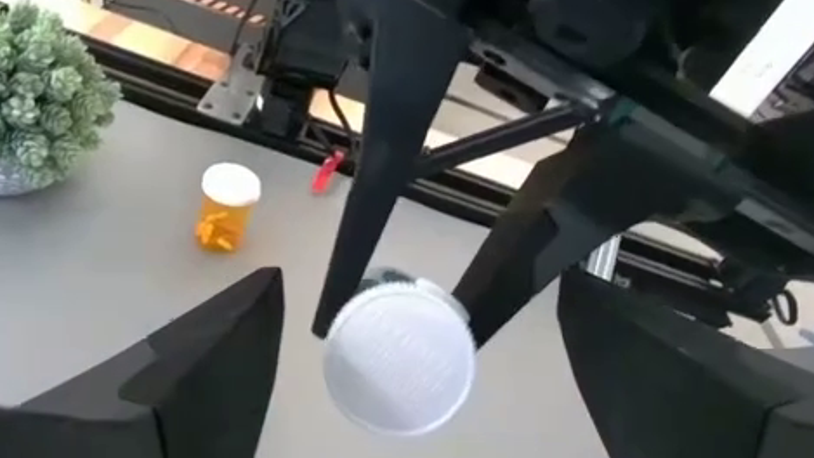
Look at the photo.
Moving the white cap near (231, 181) over to the plant requires a horizontal shift in the frame to the left.
For the plant versus the white cap near (231, 181) in the camera frame, the vertical direction is up.
